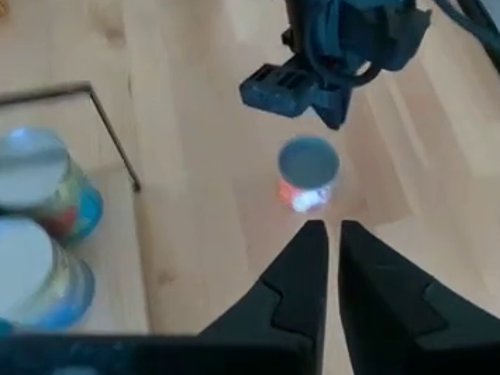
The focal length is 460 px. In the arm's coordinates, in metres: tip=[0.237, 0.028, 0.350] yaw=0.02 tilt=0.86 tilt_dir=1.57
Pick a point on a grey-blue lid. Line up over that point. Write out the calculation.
Grey-blue lid: at (307, 160)
Where the gripper would land: (293, 372)
Offset right in the picture ~ 0.011 m
Offset up in the picture ~ 0.194 m
Picture right, in the arm's axes = (cos(yaw), sin(yaw)) = (cos(0.02), sin(0.02)) = (1.000, 0.020)
Picture up, in the arm's axes = (-sin(yaw), cos(yaw)) = (-0.020, 1.000)
Move = offset right * picture right + offset up * picture up = 0.011 * (1.000, 0.020) + 0.194 * (-0.020, 1.000) = (0.007, 0.194) m
New position = tip + move = (0.237, 0.028) + (0.007, 0.194) = (0.244, 0.222) m
Distance to move = sqrt(0.007**2 + 0.194**2) = 0.194 m
Lined up before the move (within 0.02 m)? 0.194 >= 0.02, so no
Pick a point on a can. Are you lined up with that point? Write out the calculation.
Can: at (34, 183)
Where the gripper would land: (293, 372)
Offset right in the picture ~ -0.206 m
Offset up in the picture ~ 0.119 m
Picture right, in the arm's axes = (cos(yaw), sin(yaw)) = (cos(0.02), sin(0.02)) = (1.000, 0.020)
Picture up, in the arm's axes = (-sin(yaw), cos(yaw)) = (-0.020, 1.000)
Move = offset right * picture right + offset up * picture up = -0.206 * (1.000, 0.020) + 0.119 * (-0.020, 1.000) = (-0.208, 0.115) m
New position = tip + move = (0.237, 0.028) + (-0.208, 0.115) = (0.029, 0.143) m
Distance to move = sqrt((-0.208)**2 + 0.115**2) = 0.238 m
Lined up (within 0.02 m)? 0.238 >= 0.02, so no
